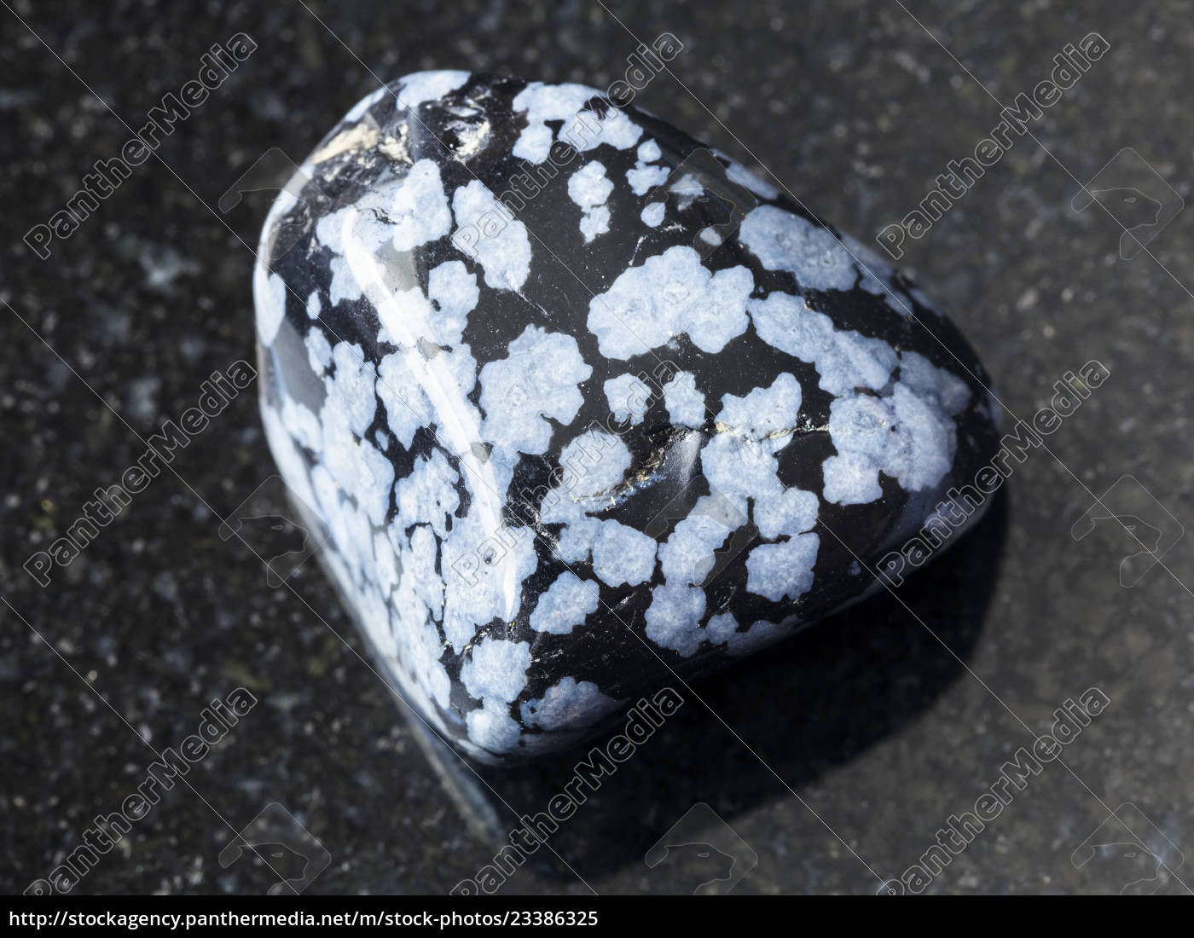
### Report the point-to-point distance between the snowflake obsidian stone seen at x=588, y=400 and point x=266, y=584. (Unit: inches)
0.8

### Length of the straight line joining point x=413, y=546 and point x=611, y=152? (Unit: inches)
0.6

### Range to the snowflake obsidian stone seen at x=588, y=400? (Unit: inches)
2.1

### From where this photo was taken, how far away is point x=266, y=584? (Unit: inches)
2.6

